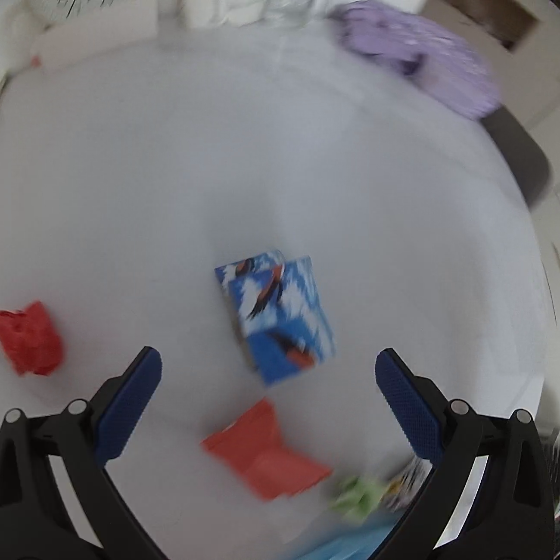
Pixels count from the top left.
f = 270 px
How far is the blue wrapper from where the picture was taken? About 139 millimetres from the camera.
How long is the blue wrapper from one end to the other? That's around 71 millimetres.
Depth estimate for the green scrap, please. Close to 140 millimetres.
